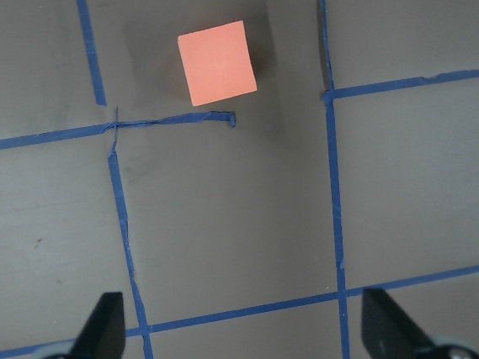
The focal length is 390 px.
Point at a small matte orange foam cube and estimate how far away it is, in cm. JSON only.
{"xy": [218, 68], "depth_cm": 34.4}
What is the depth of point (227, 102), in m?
0.41
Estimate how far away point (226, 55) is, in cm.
34.3
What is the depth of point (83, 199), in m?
0.42
